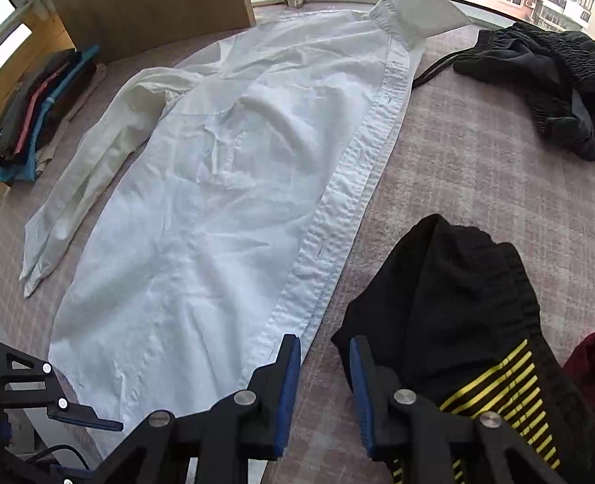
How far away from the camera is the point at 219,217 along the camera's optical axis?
0.21 meters

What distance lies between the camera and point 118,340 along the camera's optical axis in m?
0.19

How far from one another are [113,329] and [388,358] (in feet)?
0.69

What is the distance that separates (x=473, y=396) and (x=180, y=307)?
0.637 ft

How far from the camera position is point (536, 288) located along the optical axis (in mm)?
146

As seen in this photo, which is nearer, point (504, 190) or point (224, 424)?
point (224, 424)

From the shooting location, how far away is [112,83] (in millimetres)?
429

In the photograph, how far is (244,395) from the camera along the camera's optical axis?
0.07 metres

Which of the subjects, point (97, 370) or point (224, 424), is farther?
point (97, 370)

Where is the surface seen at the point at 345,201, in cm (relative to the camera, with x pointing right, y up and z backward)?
(3.2, 2.7, -19.0)

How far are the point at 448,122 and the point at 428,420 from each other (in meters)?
0.24

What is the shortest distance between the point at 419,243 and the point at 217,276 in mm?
136

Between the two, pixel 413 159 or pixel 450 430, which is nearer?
pixel 450 430

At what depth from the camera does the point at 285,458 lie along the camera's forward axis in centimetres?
14.5

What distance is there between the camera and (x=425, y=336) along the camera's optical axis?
122mm

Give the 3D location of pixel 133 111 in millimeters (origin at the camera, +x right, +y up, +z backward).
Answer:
(-191, 153, -268)

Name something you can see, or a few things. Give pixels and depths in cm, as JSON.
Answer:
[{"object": "black garment", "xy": [463, 311], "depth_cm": 11.7}, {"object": "white shirt", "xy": [211, 218], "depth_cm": 21.5}]

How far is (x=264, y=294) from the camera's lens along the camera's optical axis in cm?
18.3
